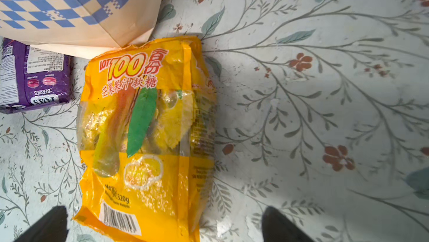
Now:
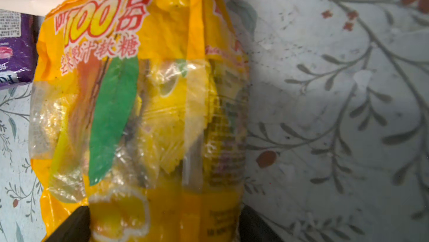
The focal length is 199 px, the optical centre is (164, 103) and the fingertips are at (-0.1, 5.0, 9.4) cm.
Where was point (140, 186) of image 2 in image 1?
[157, 154]
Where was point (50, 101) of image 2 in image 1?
[95, 113]
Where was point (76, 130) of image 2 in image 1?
[117, 128]
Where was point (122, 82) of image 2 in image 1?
[148, 100]
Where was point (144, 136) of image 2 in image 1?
[159, 129]
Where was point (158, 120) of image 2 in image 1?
[167, 121]
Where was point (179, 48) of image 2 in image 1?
[178, 84]
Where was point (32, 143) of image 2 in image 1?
[80, 141]
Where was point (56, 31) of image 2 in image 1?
[100, 70]
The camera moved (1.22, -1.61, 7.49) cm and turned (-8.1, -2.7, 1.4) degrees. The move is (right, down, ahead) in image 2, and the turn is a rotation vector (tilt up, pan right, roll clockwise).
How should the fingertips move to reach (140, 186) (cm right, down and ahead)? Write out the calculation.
Match in image 1: (157, 154)
Lens distortion: small
Corrected for the turn = (157, 154) rotated by (8.1, 2.7, -1.4) degrees = (167, 125)
Parallax in y = 125 − 186 = -61 px
Pixels from centre = 125 − 103 = 22 px
Depth = (focal length × move down − pixels from centre × move ahead) / parallax = (199 × (-1.61) − 22 × 7.49) / (-61) = (-320.39 − 164.78) / (-61) = -485.17 / (-61) = 8.0 cm
Right of the camera ≈ -1.0 cm
Down from the camera ≈ 3.1 cm
Offset = (right, down, depth) − fingertips = (-1.0, 3.1, 8.0) − (-0.1, 5.0, 9.4) = (-0.9, -1.9, -1.4) cm
Is that point where the fingertips would close? no
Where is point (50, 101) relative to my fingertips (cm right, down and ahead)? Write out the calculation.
Match in image 1: (95, 113)
Lens distortion: small
Corrected for the turn = (95, 113) rotated by (8.1, 2.7, -1.4) degrees = (105, 86)
Parallax in x = 105 − 50 = 55 px
Pixels from centre = 105 − 164 = -59 px
Depth = (focal length × move right − pixels from centre × move ahead) / parallax = (199 × 1.22 − (-59) × 7.49) / 55 = (242.78 − (-441.91)) / 55 = 684.69 / 55 = 12.4 cm
Right of the camera = (x − centre x) × depth / focal length = (50 − 164) × 12.4 / 199 = -7.1 cm
Down from the camera = (y − centre y) × depth / focal length = (101 − 103) × 12.4 / 199 = -0.1 cm
Offset = (right, down, depth) − fingertips = (-7.1, -0.1, 12.4) − (-0.1, 5.0, 9.4) = (-7.0, -5.1, 3.0) cm
Is that point where the fingertips would close? no
